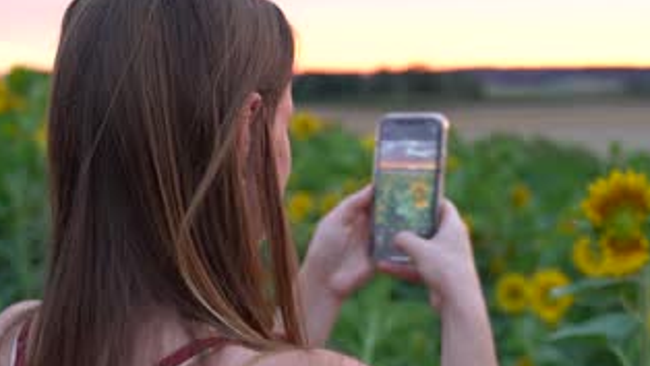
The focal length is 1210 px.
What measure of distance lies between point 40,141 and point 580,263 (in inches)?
90.7

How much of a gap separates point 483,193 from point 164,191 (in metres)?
3.83

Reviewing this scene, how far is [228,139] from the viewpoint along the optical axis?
1.23 m

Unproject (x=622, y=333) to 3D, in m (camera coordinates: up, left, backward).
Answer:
(-0.27, -0.52, -2.14)

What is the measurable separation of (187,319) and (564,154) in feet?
30.4

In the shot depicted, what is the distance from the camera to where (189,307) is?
4.06ft

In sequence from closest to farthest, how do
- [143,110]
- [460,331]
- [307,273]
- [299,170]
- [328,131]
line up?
[143,110] → [460,331] → [307,273] → [299,170] → [328,131]

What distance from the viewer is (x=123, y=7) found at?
4.05 ft

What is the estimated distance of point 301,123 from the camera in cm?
575

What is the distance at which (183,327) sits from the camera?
1.22 m

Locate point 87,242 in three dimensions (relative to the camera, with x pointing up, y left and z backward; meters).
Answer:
(-0.06, 0.24, -1.25)

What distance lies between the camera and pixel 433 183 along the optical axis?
1.68 meters

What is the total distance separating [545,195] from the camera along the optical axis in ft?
20.6

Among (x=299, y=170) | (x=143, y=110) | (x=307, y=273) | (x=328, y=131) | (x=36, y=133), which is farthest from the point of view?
(x=328, y=131)

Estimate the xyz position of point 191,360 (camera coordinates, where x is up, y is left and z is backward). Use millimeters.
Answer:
(-170, 128, -1169)

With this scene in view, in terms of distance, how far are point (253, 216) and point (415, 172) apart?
1.47 feet

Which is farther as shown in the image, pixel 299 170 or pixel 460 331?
pixel 299 170

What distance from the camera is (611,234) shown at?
2130mm

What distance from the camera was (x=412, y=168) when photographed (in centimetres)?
172

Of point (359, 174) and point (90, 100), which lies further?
point (359, 174)

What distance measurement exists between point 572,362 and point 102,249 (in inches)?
82.9

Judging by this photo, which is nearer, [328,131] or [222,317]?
[222,317]

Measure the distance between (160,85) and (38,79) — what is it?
156 inches
